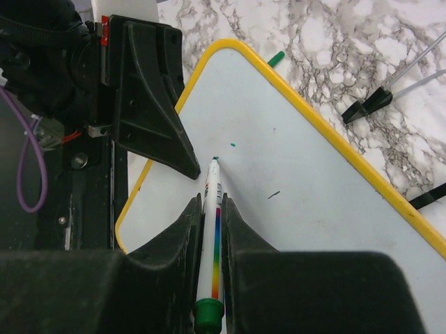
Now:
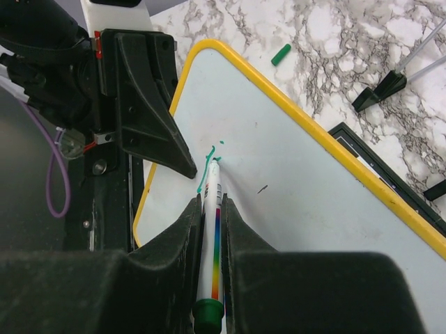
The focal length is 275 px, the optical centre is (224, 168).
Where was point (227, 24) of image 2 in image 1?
[221, 24]
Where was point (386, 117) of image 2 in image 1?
[372, 130]
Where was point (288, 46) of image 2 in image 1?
[282, 53]
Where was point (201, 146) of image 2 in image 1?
[207, 147]
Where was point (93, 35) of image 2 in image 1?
[99, 20]
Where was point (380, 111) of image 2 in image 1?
[366, 124]
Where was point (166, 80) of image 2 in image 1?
[173, 75]
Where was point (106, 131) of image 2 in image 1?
[102, 123]
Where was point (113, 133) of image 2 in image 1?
[110, 126]
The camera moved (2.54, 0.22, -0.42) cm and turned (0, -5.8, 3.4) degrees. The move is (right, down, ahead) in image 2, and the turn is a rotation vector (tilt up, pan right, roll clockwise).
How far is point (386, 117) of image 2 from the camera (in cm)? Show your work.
In image 1: (372, 130)
Lens distortion: small
Without the rotation = (372, 130) rotated by (0, 5.8, -3.4) degrees = (407, 117)
Parallax in x = 407 - 386 = 21 px
Pixels from centre = 407 - 224 = 183 px
Depth = (focal length × move right - pixels from centre × move ahead) / parallax = (275 × 2.54 - 183 × (-0.42)) / 21 = (698.5 - (-76.86)) / 21 = 775.36 / 21 = 36.9 cm
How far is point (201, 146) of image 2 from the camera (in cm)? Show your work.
In image 1: (207, 147)
Lens distortion: small
Without the rotation = (207, 147) rotated by (0, 5.8, -3.4) degrees = (234, 147)
Parallax in x = 234 - 201 = 33 px
Pixels from centre = 234 - 224 = 10 px
Depth = (focal length × move right - pixels from centre × move ahead) / parallax = (275 × 2.54 - 10 × (-0.42)) / 33 = (698.5 - (-4.2)) / 33 = 702.7 / 33 = 21.3 cm
